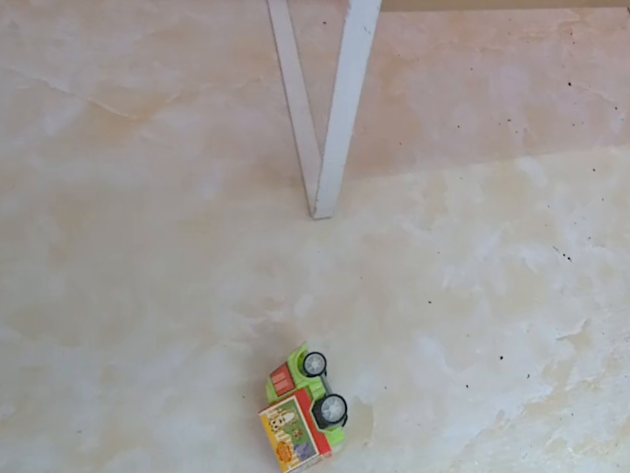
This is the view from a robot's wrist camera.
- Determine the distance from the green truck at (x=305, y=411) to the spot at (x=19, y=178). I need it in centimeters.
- The direct distance between the green truck at (x=305, y=411) and the spot at (x=19, y=178) works out to 18.5 cm.
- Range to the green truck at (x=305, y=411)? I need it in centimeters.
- Looking through the camera, the green truck at (x=305, y=411) is about 27.9 cm away.
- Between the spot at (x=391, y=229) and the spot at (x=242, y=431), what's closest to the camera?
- Between the spot at (x=391, y=229) and the spot at (x=242, y=431), the lens is nearest to the spot at (x=242, y=431).
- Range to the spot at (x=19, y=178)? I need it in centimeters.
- The estimated depth of the spot at (x=19, y=178) from the camera is 34.7 cm.
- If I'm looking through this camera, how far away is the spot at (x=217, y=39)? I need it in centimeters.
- The depth of the spot at (x=217, y=39) is 39.1 cm.
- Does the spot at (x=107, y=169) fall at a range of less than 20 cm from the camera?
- No
